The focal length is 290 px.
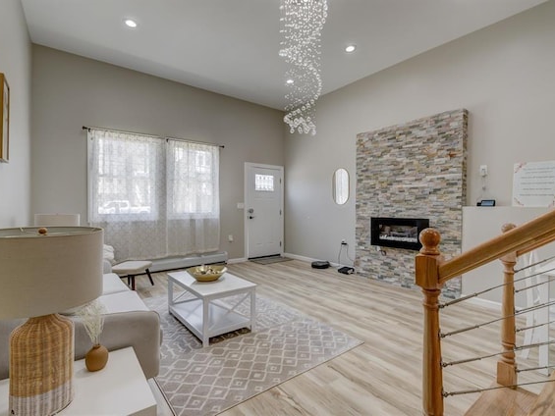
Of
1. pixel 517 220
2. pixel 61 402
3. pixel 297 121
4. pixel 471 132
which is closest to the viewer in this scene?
pixel 61 402

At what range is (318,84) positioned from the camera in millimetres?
5127

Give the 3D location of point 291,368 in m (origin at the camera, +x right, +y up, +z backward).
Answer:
(0.10, -1.20, -2.14)

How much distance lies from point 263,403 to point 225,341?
86 centimetres

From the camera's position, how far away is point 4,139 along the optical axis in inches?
83.0

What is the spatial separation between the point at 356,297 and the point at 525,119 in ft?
9.40

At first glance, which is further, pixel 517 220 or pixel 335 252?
pixel 335 252

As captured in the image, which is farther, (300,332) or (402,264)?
(402,264)

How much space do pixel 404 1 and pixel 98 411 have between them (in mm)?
4150

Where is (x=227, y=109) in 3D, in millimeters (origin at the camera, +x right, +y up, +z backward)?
(-1018, 1992, -5768)

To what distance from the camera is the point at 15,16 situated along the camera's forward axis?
271 cm

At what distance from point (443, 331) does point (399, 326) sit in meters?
0.40

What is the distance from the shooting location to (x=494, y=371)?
83.0 inches

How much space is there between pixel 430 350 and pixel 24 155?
13.9 feet

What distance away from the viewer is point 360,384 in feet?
6.50

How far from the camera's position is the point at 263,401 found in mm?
1784

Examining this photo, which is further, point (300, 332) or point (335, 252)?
point (335, 252)

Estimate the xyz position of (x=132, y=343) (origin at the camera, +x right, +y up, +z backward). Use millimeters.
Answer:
(-788, -736, -1533)

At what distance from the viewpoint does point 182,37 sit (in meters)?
3.75

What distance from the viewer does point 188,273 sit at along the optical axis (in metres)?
3.06

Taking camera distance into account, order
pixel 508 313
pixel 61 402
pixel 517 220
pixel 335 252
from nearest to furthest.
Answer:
pixel 61 402 < pixel 508 313 < pixel 517 220 < pixel 335 252

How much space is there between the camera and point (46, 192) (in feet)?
13.1

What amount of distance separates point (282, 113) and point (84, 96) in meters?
3.91
